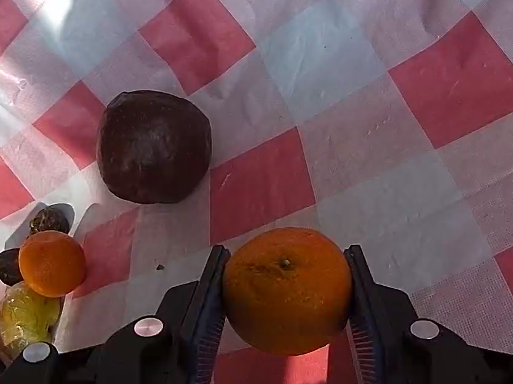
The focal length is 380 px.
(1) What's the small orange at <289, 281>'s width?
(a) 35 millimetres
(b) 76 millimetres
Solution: (a)
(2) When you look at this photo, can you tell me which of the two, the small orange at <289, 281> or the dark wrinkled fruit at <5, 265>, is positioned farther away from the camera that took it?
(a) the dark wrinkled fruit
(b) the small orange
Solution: (a)
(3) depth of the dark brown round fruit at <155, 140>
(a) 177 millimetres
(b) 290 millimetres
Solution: (a)
